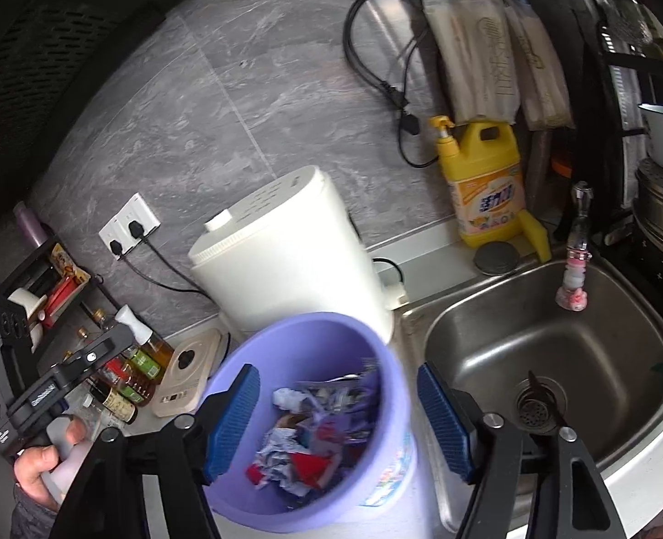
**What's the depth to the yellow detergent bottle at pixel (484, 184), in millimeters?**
385

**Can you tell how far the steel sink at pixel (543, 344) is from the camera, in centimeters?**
40.0

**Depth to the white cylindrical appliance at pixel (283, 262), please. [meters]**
0.287

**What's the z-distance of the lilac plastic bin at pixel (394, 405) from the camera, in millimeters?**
151

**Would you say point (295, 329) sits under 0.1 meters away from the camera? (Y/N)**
N.

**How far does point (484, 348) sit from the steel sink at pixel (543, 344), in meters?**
0.125

